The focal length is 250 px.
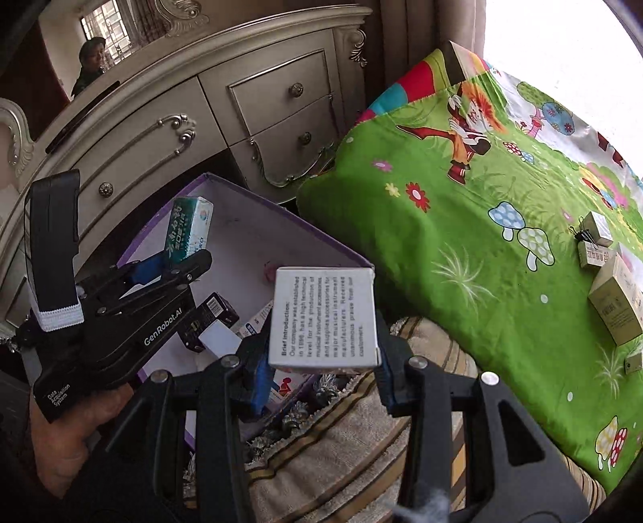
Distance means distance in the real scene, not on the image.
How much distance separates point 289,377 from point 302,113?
44.8 cm

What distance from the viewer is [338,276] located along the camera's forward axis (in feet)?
0.34

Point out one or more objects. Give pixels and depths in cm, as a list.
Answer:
- grey printed box (324,320): 9.2 cm
- green bedspread (402,258): 21.8 cm

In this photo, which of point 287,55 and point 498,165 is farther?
point 287,55

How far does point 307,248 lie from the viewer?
0.974ft

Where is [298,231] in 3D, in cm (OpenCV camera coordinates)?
(-3.0, -2.1, 27.4)

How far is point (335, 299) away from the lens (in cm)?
9.7

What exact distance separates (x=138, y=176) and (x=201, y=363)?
0.32 metres

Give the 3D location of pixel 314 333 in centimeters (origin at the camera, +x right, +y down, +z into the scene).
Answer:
(-0.4, 3.1, 8.9)

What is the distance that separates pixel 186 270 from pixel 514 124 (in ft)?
1.93

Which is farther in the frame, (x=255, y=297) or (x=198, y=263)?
(x=255, y=297)

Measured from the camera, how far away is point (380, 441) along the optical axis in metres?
0.10

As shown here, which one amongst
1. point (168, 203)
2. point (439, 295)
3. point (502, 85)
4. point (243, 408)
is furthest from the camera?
point (502, 85)

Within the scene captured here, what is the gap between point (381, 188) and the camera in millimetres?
237

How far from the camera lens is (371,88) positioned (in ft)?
1.60

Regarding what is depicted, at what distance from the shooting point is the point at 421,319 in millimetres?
199

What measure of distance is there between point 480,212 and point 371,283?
8.41 inches

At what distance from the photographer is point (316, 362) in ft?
0.27
